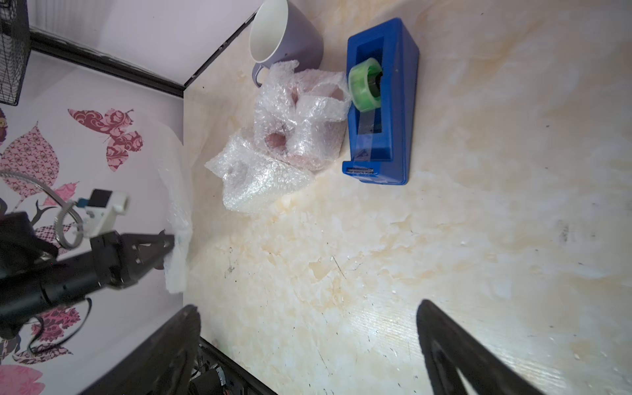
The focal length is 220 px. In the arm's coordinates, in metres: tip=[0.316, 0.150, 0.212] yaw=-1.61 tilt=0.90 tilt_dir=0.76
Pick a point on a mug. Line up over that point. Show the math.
Mug: pixel (286, 37)
Going straight down, the gripper lands at: (432, 257)
Gap right in the image ~ -0.137 m
Gap up in the image ~ 0.259 m
Image right, in the arm's axes = (cos(yaw), sin(yaw)) = (cos(-1.61), sin(-1.61)) = (-0.039, -0.999)
Image up, in the arm's axes = (-sin(yaw), cos(yaw)) = (0.999, -0.039)
Move = gap right * image right + gap up * image up = -0.137 * (-0.039, -0.999) + 0.259 * (0.999, -0.039) = (0.264, 0.127) m
Target = tip + move = (0.316, 0.150) + (0.264, 0.127) = (0.580, 0.277) m
Distance to move = sqrt(0.264**2 + 0.127**2) = 0.293 m
Lined up before the move (within 0.02 m)? 0.293 >= 0.02, so no
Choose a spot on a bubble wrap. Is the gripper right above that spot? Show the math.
Bubble wrap: pixel (257, 177)
Going straight down, the gripper lands at: (432, 257)
Gap right in the image ~ -0.199 m
Gap up in the image ~ 0.092 m
Image right, in the arm's axes = (cos(yaw), sin(yaw)) = (cos(-1.61), sin(-1.61)) = (-0.039, -0.999)
Image up, in the arm's axes = (-sin(yaw), cos(yaw)) = (0.999, -0.039)
Move = gap right * image right + gap up * image up = -0.199 * (-0.039, -0.999) + 0.092 * (0.999, -0.039) = (0.100, 0.195) m
Target = tip + move = (0.316, 0.150) + (0.100, 0.195) = (0.416, 0.345) m
Distance to move = sqrt(0.100**2 + 0.195**2) = 0.219 m
Lined up (within 0.02 m)? 0.219 >= 0.02, so no
